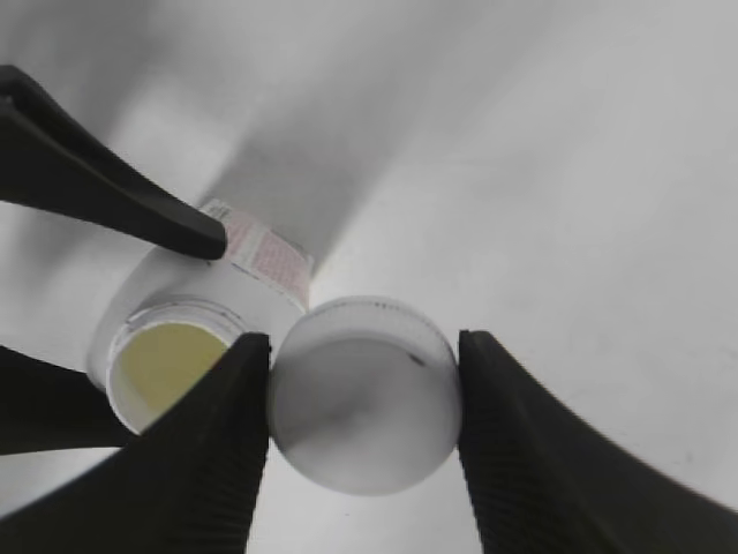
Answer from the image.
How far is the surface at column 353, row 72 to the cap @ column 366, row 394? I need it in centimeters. approximately 17.8 cm
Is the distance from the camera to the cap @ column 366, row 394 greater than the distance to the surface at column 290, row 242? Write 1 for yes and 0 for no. 0
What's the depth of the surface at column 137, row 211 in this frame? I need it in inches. approximately 5.7 in
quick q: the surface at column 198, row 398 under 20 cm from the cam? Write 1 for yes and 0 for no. 1
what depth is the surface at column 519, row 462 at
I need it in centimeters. approximately 8.0 cm
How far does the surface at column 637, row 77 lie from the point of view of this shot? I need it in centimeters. approximately 25.8 cm
